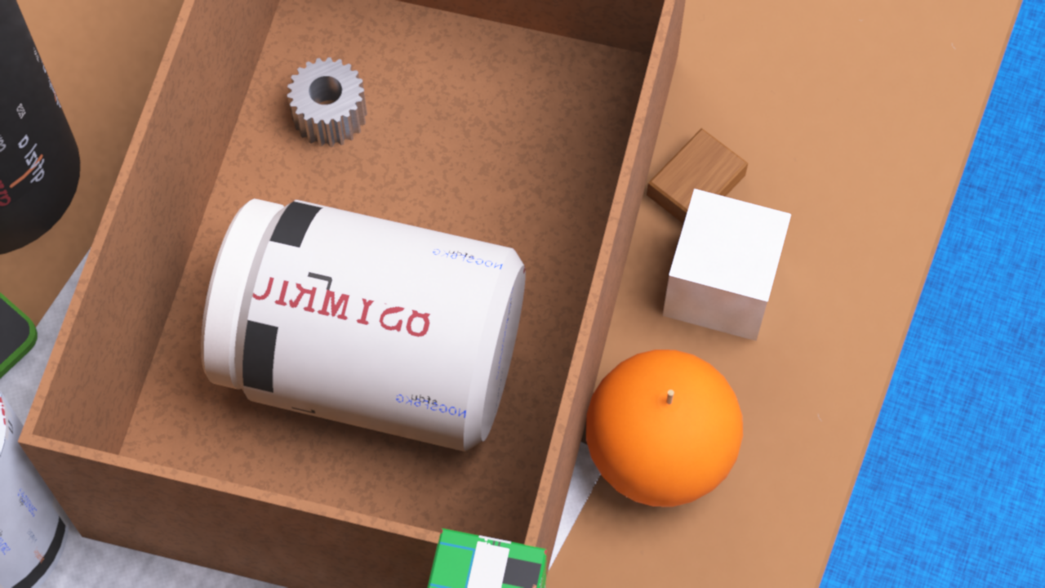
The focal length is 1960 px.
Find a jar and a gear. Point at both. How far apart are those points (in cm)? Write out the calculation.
Jar: at (363, 321), depth ~ 79.8 cm
Gear: at (322, 89), depth ~ 92.9 cm
Gap across the image ~ 11.2 cm
Depth gap = 92.9 - 79.8 = 13.1 cm
Distance = sqrt(gap across the image**2 + depth gap**2) = sqrt(11.2**2 + 13.1**2) = 17.2 cm
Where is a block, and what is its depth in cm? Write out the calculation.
Location: (697, 173)
Opposite edges: (667, 210), (726, 147)
Size in the image = sqrt((726 - 667)**2 + (210 - 147)**2) = 86 px
Physical size ~ 4.1 cm
Distance from the camera = focal length * physical size / size in the image = 1960 * 4.1 / 86 = 93.4 cm
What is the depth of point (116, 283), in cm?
80.6
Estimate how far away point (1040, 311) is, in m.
1.611
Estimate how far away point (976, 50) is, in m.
0.957
